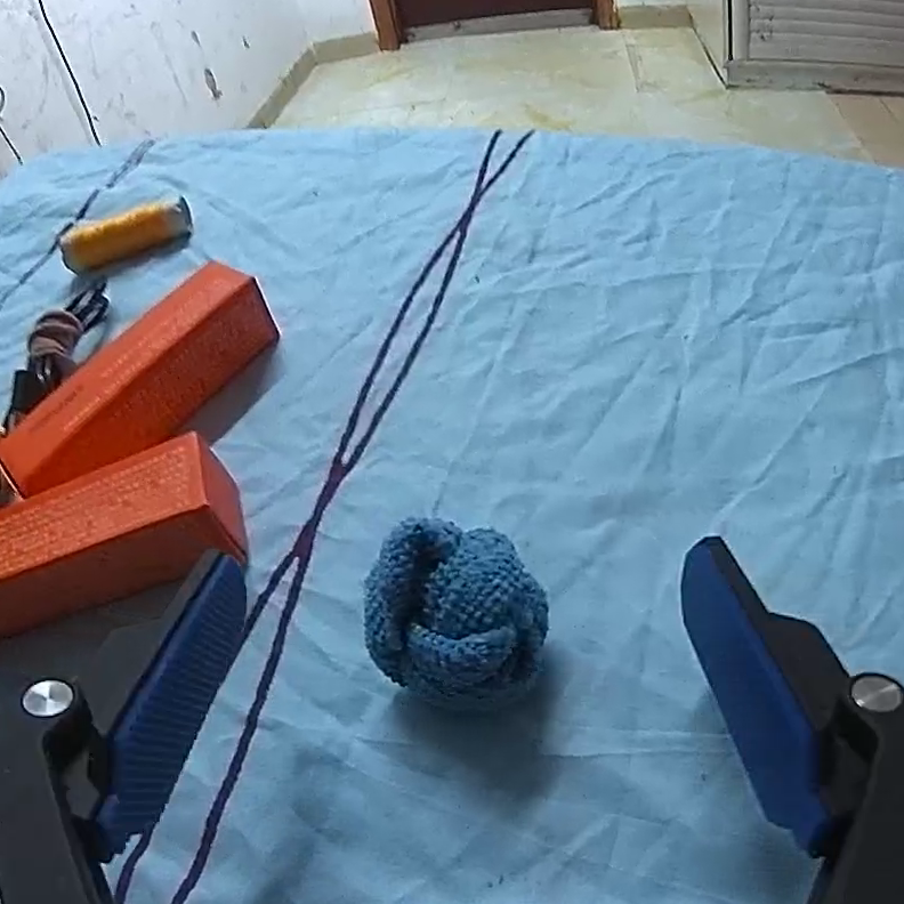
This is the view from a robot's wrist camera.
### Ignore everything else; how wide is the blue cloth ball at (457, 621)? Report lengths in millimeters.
About 33 millimeters.

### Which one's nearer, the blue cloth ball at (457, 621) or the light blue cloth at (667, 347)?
The blue cloth ball is nearer.

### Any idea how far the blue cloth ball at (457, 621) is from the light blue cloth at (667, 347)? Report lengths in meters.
Roughly 0.104 meters.

